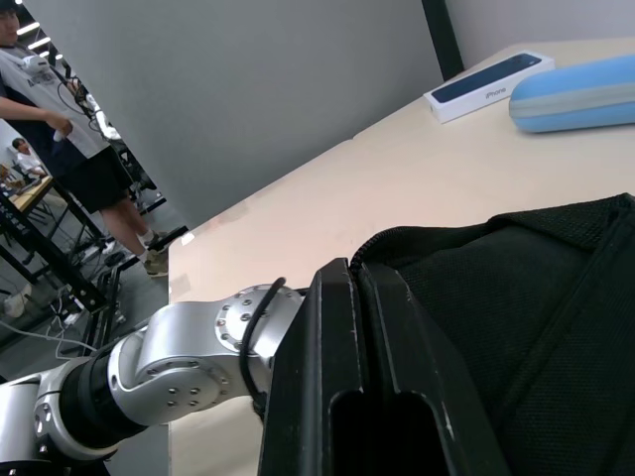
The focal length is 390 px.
### From the camera, how far is the surface at (91, 461)? I need it in millimeters.
257

### distance from camera to the surface at (76, 56)? I need it in millimeters.
610

### the surface at (508, 54) further from lens than the surface at (145, 420)
(Y/N)
Y

